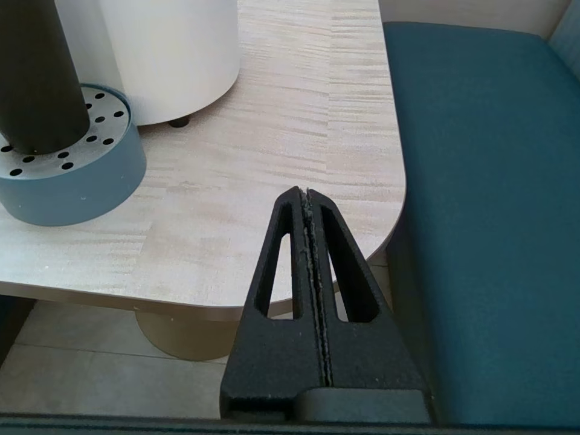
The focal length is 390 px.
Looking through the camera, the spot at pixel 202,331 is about 39.8in away.
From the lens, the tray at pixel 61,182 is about 10.3in away.
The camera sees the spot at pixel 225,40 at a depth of 13.9in.
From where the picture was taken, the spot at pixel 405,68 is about 41.9in away.
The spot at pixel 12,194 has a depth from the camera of 10.4in.
